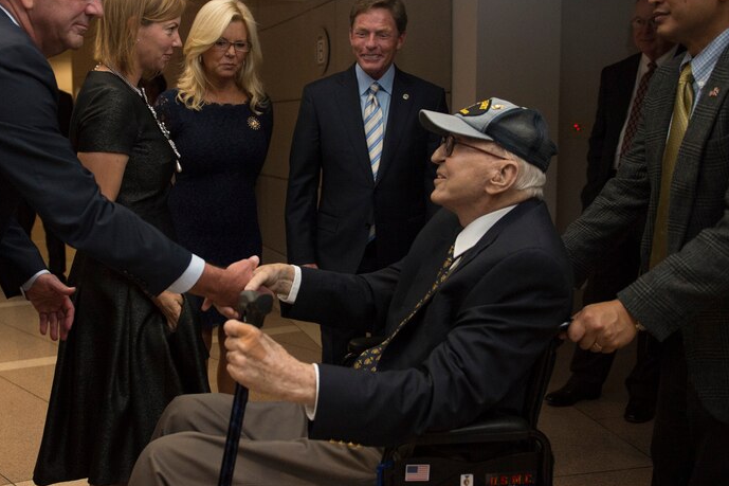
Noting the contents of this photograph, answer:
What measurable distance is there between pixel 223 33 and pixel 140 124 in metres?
0.75

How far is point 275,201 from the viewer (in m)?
7.38

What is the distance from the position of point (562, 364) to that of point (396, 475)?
327 centimetres

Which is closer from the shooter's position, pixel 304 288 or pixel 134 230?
pixel 134 230

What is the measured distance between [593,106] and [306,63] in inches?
89.6

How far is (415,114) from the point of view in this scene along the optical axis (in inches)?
125

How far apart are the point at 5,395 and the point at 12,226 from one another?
2.30 meters

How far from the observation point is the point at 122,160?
2092 millimetres

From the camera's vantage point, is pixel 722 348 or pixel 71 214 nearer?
pixel 71 214

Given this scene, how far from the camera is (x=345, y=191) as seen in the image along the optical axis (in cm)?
315

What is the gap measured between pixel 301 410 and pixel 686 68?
123 centimetres

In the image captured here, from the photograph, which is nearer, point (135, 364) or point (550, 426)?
point (135, 364)

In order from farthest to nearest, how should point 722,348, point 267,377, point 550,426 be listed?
point 550,426, point 722,348, point 267,377

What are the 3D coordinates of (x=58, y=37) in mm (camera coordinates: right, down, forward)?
(-649, -435, 1689)

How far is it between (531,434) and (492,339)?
194mm

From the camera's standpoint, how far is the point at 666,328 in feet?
5.91

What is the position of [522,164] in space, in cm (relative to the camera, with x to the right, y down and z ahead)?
(34, -17, 179)

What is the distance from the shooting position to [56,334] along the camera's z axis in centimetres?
206

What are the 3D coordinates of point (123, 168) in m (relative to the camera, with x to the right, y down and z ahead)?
(-0.63, -0.19, 2.11)

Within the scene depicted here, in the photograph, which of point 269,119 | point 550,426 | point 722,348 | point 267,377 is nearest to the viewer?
point 267,377

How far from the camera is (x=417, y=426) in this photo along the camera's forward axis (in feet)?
4.99

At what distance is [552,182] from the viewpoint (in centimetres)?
535

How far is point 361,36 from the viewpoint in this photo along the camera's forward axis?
3.10 meters
